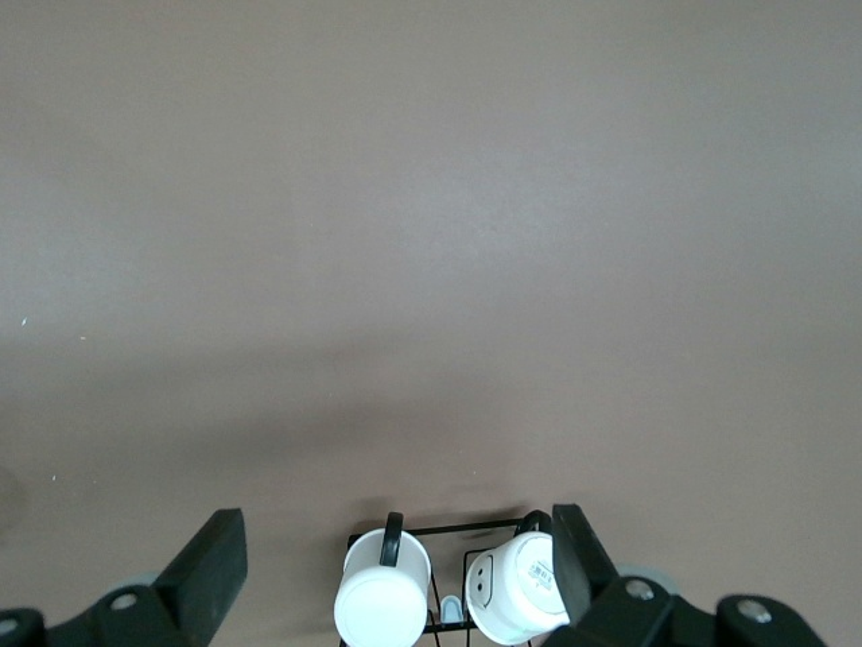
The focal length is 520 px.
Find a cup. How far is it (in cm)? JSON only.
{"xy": [381, 600], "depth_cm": 47.9}
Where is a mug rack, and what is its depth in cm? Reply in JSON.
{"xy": [468, 623], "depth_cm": 56.5}
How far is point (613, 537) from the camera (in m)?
0.645
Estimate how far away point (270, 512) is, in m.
0.629
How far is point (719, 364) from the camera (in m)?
0.622
